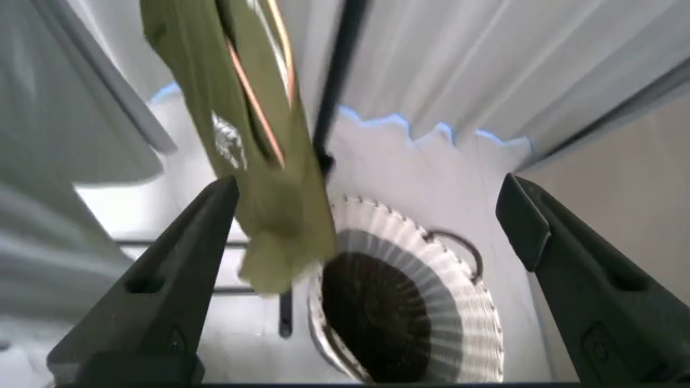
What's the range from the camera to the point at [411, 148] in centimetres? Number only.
140.0
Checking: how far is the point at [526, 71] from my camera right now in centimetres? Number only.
104.6
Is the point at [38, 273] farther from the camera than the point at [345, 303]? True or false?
false
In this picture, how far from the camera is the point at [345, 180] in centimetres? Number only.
126.3
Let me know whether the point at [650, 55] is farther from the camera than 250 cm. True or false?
false
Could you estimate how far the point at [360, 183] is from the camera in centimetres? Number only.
127.7
